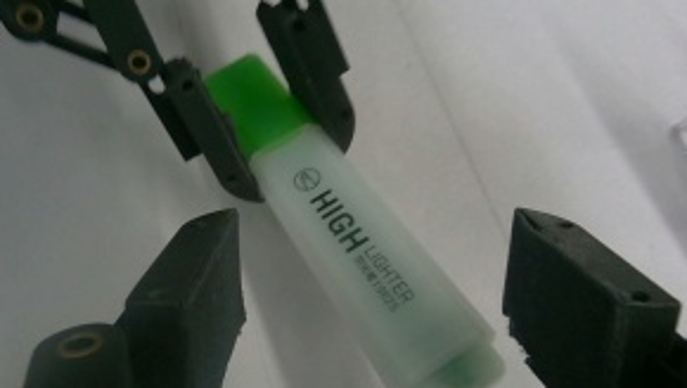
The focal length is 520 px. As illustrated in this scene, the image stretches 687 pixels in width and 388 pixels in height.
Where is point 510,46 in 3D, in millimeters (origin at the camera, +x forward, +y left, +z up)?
(226, -71, 63)

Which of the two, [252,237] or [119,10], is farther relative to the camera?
[252,237]

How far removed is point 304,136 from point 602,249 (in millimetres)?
85

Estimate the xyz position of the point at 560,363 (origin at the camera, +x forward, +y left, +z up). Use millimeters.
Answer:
(83, -35, -27)

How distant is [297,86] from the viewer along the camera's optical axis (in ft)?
0.487

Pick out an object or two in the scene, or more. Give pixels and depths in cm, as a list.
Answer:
- highlighter (358, 254): 12.3 cm

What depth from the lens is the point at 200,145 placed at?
0.432ft

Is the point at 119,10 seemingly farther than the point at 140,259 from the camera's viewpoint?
No

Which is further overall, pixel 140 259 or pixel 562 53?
pixel 562 53

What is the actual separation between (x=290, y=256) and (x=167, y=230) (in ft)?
0.136

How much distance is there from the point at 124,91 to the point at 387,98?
0.098m

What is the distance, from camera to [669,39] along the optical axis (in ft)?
0.794

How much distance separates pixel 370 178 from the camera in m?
0.187

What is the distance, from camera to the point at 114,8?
110 millimetres

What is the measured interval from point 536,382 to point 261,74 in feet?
0.428

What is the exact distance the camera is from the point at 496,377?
0.109 m

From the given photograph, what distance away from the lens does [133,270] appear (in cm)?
16.0

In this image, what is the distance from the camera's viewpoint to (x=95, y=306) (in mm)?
153
